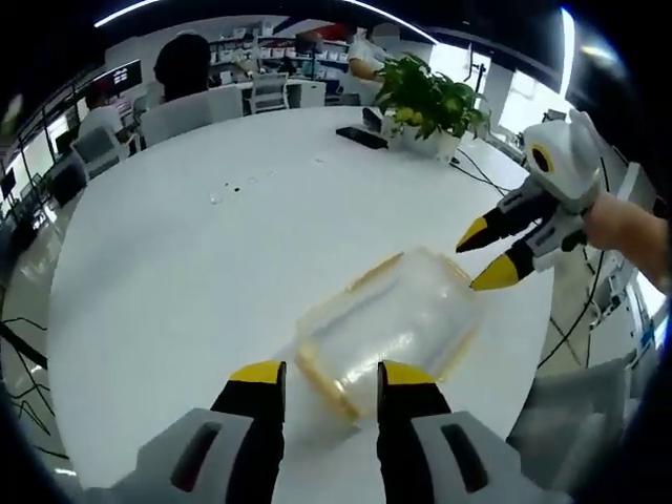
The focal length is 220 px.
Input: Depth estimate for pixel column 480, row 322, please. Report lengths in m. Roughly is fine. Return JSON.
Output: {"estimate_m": 0.26}
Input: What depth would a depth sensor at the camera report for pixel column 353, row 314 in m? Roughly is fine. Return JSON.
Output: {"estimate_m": 0.25}
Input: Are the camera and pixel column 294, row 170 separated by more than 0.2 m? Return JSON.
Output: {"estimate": true}
